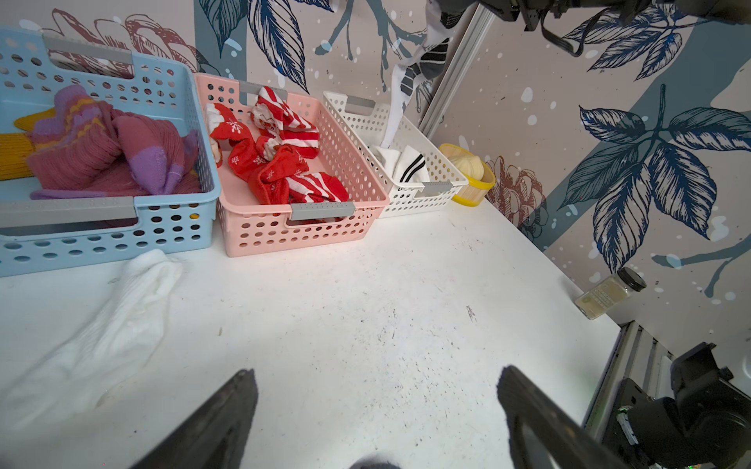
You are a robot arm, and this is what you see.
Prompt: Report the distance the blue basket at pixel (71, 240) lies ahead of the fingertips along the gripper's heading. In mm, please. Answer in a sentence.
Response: The along-axis distance from the fingertips to the blue basket at pixel (71, 240) works out to 132 mm.

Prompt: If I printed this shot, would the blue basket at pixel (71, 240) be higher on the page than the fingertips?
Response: Yes.

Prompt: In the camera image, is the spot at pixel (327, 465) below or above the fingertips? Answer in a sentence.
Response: In the camera image, the spot at pixel (327, 465) is below the fingertips.

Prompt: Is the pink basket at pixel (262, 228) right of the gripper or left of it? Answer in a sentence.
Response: The pink basket at pixel (262, 228) lies to the gripper's left.

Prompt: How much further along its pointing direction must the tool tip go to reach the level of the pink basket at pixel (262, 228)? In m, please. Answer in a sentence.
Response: The fingertips would draw even with the pink basket at pixel (262, 228) after a forward move of 0.200 m.

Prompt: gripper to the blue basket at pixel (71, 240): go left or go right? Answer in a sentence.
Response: The side of the gripper that the blue basket at pixel (71, 240) is on is the left.

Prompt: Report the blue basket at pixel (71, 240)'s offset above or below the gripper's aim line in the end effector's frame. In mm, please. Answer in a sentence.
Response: The up/down offset of the blue basket at pixel (71, 240) from the tool axis, in the gripper frame, is 20 mm down.

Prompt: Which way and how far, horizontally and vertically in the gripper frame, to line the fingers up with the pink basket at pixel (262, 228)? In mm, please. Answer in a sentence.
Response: To center the pink basket at pixel (262, 228) on the tool axis, the gripper moves 124 mm left and 44 mm down.

